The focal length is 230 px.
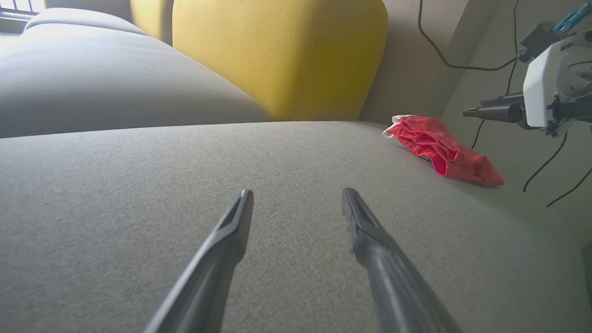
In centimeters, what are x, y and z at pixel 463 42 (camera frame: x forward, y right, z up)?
(60.5, 46.6, 32.4)

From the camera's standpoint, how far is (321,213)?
0.638 feet

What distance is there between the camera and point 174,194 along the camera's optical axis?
0.17 metres

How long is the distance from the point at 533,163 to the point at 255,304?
915mm

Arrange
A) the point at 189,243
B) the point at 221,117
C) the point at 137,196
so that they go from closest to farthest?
the point at 189,243 → the point at 137,196 → the point at 221,117

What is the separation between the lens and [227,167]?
22.3 cm

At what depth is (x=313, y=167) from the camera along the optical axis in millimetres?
262

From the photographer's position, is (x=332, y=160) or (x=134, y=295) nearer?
(x=134, y=295)

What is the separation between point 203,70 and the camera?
68.6 cm

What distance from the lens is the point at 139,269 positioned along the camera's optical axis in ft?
0.39

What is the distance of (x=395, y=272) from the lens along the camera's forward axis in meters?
0.06

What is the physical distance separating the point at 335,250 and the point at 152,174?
6.30 inches

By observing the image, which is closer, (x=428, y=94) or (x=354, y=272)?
(x=354, y=272)

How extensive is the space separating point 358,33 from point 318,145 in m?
0.41

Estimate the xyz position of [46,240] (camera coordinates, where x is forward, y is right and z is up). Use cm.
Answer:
(11.9, -14.0, -4.5)

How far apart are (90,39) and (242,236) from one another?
100.1 centimetres

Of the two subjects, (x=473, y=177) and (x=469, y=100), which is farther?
(x=469, y=100)

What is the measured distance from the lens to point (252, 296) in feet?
0.40

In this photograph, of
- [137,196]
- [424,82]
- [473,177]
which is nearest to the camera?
[137,196]

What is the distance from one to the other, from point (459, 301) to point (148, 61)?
776mm

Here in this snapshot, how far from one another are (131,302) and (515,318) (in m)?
0.26

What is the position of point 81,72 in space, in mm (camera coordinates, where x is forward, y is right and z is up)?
(432, -426, 175)

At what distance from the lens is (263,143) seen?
291 mm
